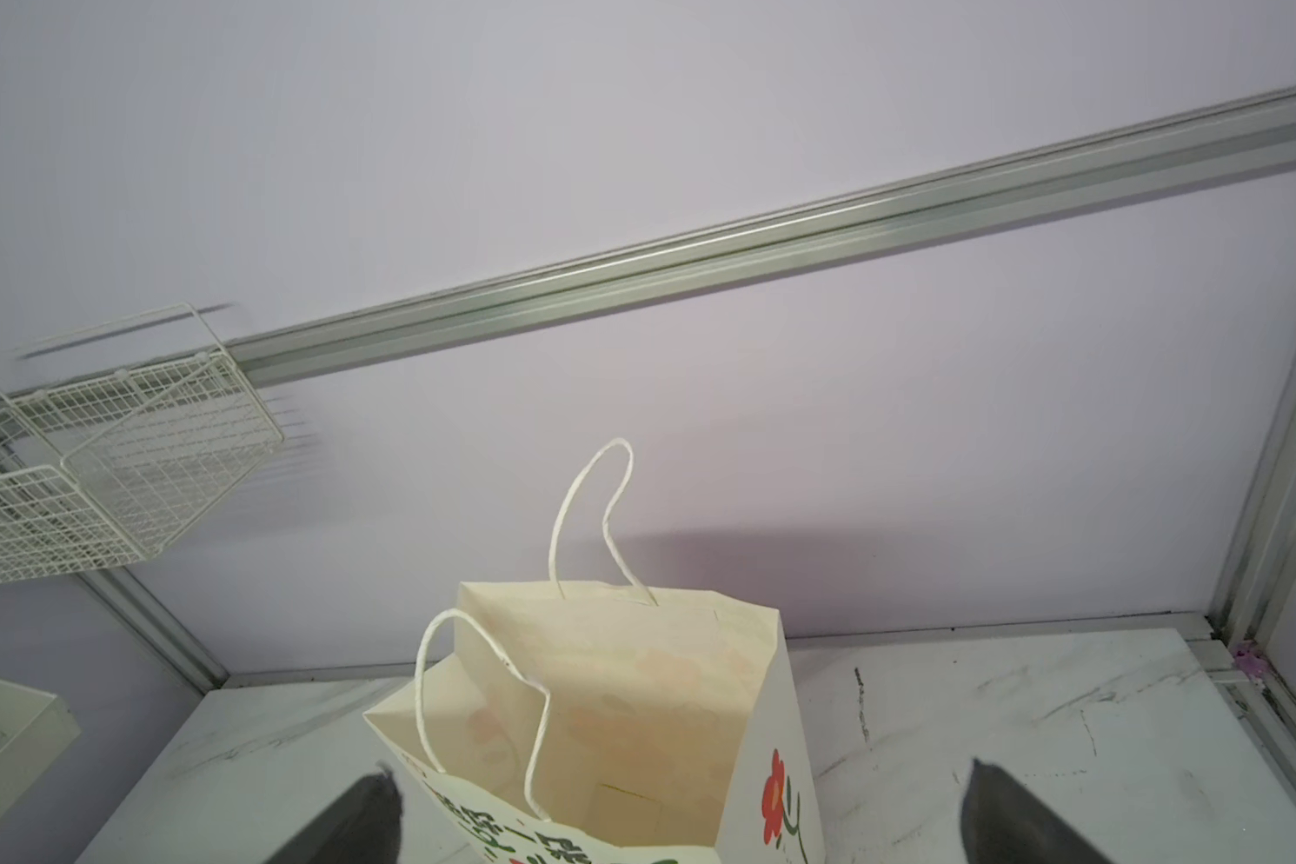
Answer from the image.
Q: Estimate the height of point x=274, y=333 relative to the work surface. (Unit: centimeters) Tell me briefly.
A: Its height is 39.7 centimeters.
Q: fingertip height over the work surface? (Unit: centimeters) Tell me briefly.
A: I'd estimate 41.1 centimeters.
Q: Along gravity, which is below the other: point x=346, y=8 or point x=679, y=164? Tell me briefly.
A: It's point x=679, y=164.
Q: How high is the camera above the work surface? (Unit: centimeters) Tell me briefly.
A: The camera is at 50.2 centimeters.
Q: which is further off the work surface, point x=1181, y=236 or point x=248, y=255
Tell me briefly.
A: It's point x=248, y=255.
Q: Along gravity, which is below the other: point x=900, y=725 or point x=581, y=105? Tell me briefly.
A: It's point x=900, y=725.
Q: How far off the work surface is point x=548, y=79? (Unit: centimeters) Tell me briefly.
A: Its height is 50.0 centimeters.
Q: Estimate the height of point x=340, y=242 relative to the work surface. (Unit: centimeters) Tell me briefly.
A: Its height is 44.6 centimeters.
